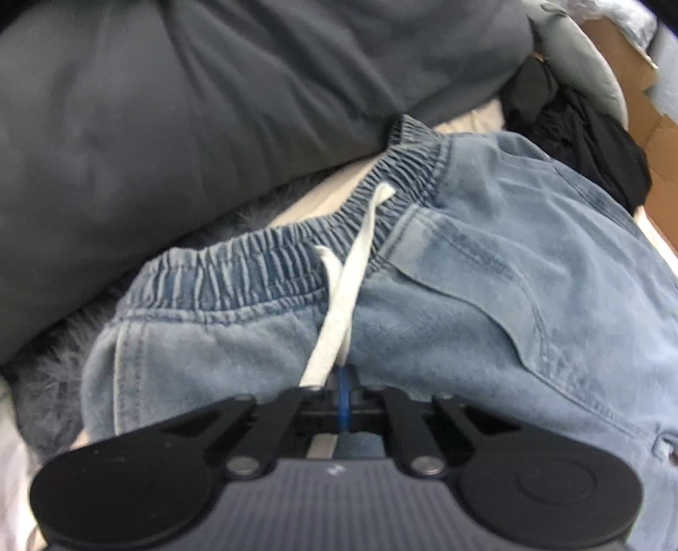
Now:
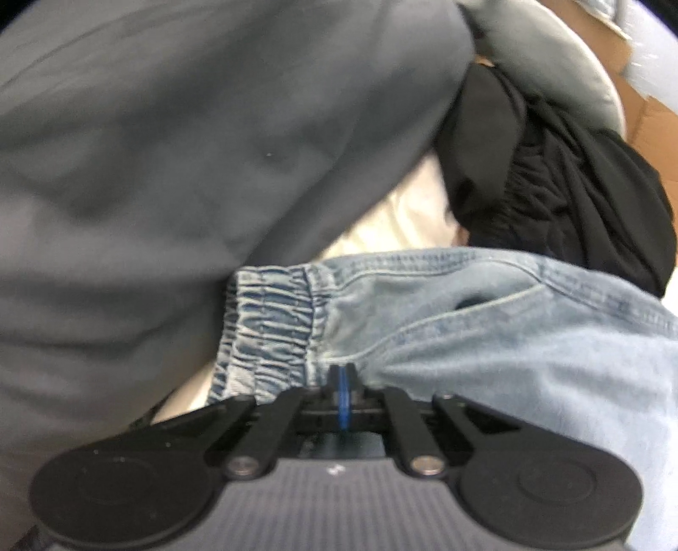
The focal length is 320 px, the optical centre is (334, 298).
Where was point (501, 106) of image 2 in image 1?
[541, 83]
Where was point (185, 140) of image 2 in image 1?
[404, 43]
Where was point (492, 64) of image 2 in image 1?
[543, 60]
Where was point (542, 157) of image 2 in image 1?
[561, 115]
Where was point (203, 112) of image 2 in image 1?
[413, 36]
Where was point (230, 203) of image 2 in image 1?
[410, 78]
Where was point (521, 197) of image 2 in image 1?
[544, 129]
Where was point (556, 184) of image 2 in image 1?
[567, 130]
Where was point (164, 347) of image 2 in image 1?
[364, 128]
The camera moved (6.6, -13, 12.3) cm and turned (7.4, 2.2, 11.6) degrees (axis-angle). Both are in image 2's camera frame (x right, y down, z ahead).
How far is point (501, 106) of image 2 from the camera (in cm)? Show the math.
In image 1: (541, 83)
Lens distortion: too large to triangulate
Estimated depth ≈ 17.5 cm
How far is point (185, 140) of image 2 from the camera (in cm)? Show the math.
In image 1: (404, 43)
Lens distortion: too large to triangulate
Estimated depth ≈ 10.1 cm
